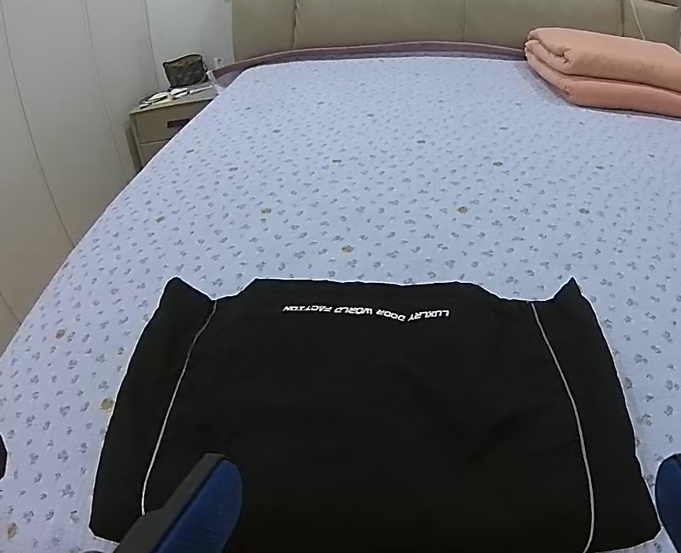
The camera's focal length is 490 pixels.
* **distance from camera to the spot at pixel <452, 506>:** 36.9 cm
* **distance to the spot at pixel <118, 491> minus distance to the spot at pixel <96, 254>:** -41.0 cm
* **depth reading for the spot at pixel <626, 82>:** 121.7 cm
